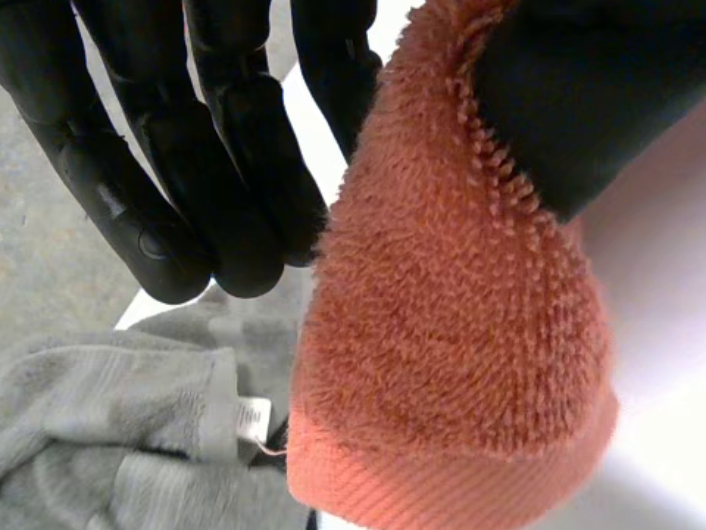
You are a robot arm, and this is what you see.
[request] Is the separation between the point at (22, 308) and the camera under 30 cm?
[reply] No.
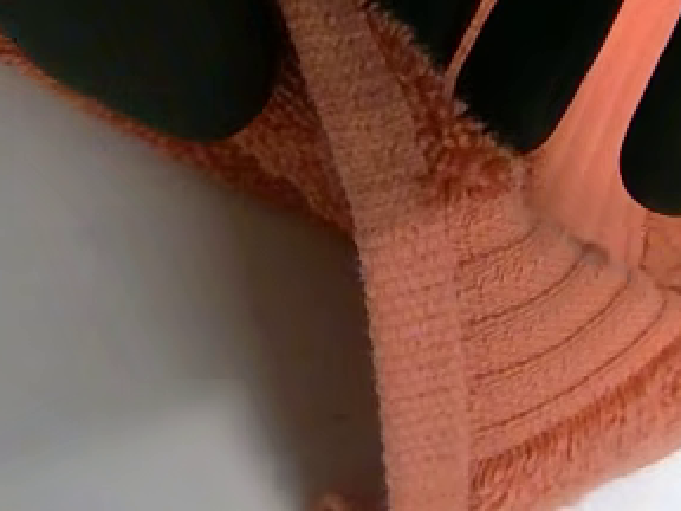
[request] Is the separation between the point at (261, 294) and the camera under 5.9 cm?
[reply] No.
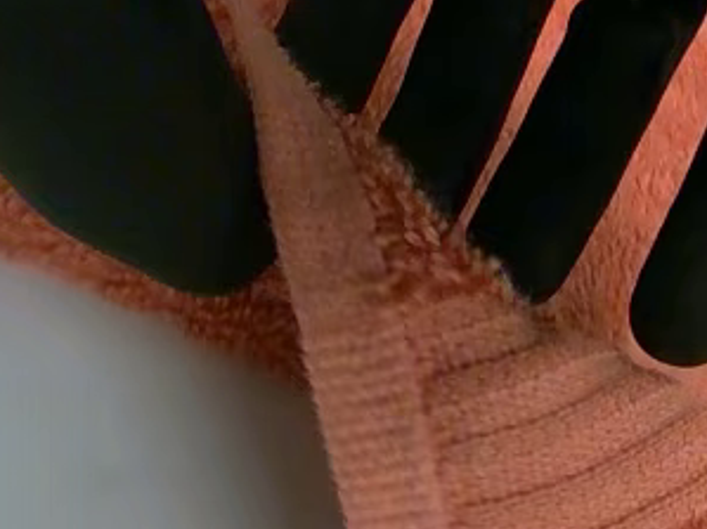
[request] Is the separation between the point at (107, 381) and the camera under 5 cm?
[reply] No.
